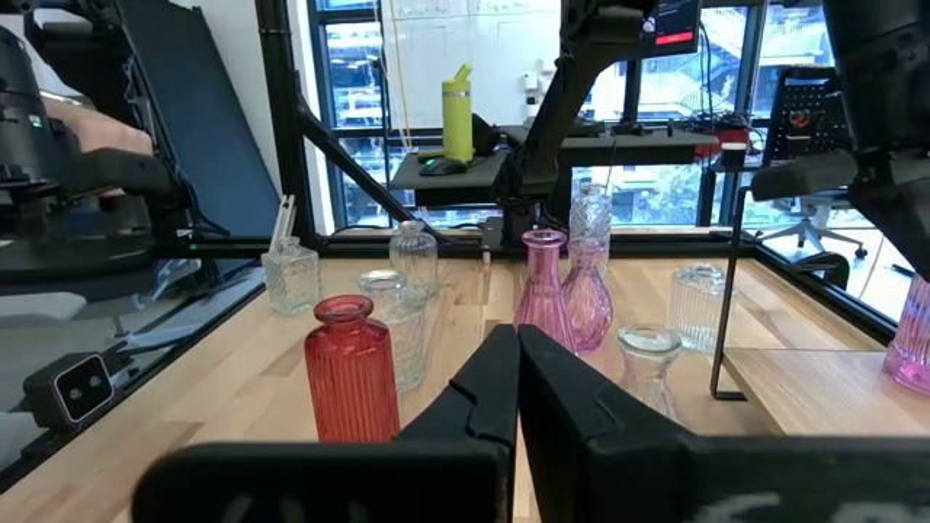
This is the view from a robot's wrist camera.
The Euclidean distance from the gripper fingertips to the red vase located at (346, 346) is 188 mm.
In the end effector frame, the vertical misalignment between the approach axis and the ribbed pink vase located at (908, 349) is 122 mm down.
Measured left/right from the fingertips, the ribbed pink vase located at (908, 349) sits 302 mm right.
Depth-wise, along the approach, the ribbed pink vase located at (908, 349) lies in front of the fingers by 200 mm.
